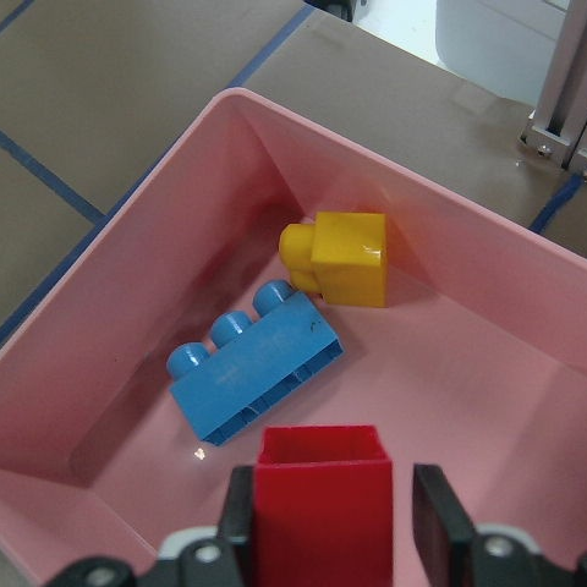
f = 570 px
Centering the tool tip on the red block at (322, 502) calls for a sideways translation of 5 mm to the left.
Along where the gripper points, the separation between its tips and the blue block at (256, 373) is 156 mm.
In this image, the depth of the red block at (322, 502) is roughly 128 mm.
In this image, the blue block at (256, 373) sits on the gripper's left.
